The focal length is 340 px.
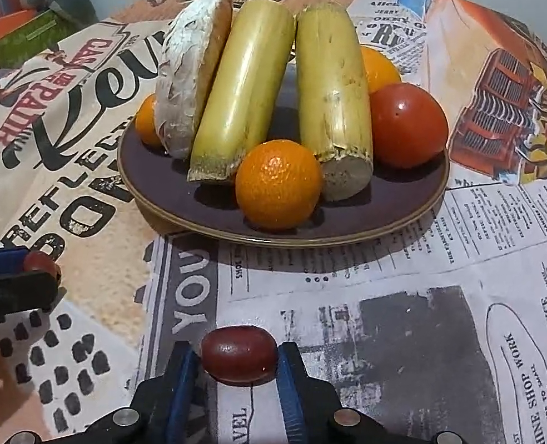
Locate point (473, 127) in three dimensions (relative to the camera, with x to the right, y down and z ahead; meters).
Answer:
(0.147, -0.073, 0.215)

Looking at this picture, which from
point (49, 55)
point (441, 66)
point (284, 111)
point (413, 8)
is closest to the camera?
point (284, 111)

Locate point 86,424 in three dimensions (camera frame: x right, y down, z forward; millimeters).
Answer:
(-69, 74, 98)

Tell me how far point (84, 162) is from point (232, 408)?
0.19 meters

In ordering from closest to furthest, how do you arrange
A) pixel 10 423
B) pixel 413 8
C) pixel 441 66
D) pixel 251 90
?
1. pixel 10 423
2. pixel 251 90
3. pixel 441 66
4. pixel 413 8

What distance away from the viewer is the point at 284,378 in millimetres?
97

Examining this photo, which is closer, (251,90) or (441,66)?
(251,90)

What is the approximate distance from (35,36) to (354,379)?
1.60 metres

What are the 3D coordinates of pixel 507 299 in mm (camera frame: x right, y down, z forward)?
(113, 32, 133)

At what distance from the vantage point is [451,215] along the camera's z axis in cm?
16.7

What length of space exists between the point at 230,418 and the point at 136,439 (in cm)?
5.0

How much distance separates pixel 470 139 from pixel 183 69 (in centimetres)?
18.8

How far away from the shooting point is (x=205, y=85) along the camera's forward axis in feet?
0.52

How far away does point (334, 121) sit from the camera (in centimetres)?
14.6

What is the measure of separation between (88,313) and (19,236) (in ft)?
0.28

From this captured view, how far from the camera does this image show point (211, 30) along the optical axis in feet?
0.49

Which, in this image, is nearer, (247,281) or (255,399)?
(255,399)

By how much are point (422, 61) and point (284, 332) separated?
0.28 m

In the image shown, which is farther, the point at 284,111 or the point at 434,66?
the point at 434,66

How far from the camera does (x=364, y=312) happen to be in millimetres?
133

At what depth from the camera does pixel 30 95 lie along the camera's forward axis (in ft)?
0.91

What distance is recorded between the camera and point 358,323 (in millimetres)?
130

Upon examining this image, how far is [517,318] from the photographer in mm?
126
